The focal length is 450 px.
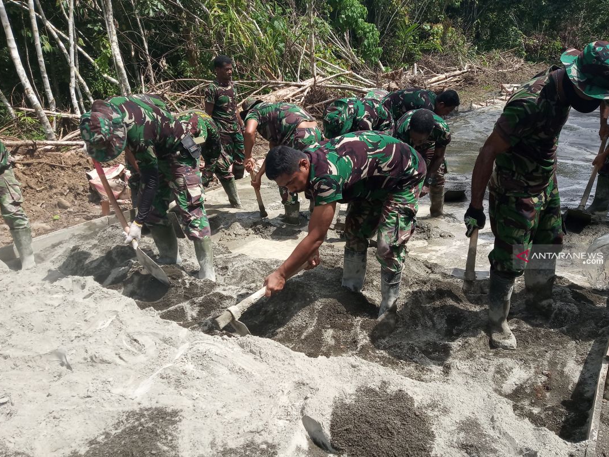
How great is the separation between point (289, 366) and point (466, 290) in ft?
5.14

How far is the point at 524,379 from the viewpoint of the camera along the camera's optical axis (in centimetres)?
246

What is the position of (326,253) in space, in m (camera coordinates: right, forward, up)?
(0.20, 4.17, -0.23)

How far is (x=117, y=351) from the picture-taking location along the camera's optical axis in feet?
8.47

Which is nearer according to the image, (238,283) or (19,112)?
(238,283)

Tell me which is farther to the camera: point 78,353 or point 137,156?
point 137,156

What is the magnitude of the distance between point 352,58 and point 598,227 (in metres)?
9.23

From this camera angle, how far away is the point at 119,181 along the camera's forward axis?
18.2 ft

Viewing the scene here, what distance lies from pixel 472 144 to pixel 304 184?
689cm

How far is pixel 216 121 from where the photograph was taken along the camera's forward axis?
18.0 ft

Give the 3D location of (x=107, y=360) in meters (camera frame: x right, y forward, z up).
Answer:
(-1.09, 2.52, -0.73)

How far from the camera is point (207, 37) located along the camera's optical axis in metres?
9.31

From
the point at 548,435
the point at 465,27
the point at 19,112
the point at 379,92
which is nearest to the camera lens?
the point at 548,435

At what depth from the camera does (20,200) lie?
406 centimetres

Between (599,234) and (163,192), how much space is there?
399 centimetres

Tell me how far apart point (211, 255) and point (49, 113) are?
4759 mm

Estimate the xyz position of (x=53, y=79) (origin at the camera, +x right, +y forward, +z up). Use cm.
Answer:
(-476, 861, 283)

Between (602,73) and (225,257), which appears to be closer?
(602,73)

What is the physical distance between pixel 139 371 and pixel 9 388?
67 cm

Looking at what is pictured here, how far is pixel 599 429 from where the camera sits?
208cm

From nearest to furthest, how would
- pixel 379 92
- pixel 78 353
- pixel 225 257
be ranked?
pixel 78 353, pixel 225 257, pixel 379 92

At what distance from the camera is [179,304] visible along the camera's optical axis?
340 cm

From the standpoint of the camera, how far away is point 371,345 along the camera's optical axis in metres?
2.81
